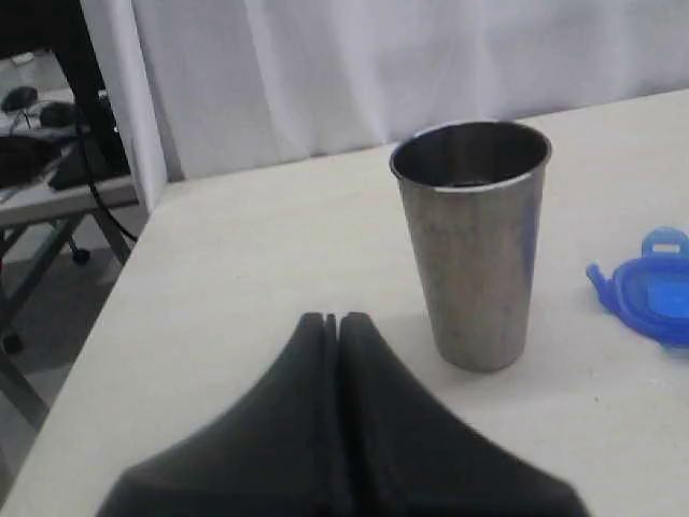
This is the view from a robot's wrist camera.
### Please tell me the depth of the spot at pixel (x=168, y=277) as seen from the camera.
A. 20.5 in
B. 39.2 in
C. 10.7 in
A

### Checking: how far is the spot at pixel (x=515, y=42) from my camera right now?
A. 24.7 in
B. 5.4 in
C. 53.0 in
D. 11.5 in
A

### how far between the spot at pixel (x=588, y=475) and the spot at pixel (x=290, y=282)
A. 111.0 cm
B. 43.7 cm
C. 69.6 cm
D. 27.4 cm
D

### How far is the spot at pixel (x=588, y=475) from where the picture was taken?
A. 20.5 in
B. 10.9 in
B

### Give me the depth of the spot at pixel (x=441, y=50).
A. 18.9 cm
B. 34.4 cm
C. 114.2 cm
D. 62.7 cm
D

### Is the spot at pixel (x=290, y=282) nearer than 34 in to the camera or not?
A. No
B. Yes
B

